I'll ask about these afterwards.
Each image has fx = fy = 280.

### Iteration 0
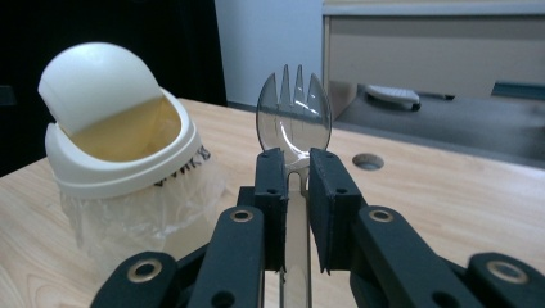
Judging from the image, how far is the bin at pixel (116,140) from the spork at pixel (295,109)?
191 mm
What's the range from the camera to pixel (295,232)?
87 mm
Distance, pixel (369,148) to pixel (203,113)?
389 mm
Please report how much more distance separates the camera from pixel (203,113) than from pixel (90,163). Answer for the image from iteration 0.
446 mm

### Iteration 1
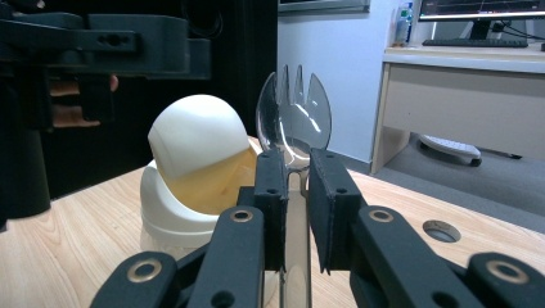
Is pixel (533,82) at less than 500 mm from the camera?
No
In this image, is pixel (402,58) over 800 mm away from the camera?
Yes
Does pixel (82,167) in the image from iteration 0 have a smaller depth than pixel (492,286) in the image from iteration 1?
No
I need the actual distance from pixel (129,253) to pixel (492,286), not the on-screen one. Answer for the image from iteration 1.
436 mm
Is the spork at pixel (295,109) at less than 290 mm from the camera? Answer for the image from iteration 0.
Yes
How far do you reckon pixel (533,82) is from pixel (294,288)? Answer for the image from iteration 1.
1466 mm
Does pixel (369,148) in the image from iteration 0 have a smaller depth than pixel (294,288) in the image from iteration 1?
No
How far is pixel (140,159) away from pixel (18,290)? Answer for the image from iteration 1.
1335 mm
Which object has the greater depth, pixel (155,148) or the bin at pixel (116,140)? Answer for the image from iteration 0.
Pixel (155,148)
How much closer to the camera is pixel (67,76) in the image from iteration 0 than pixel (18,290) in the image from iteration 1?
126 mm
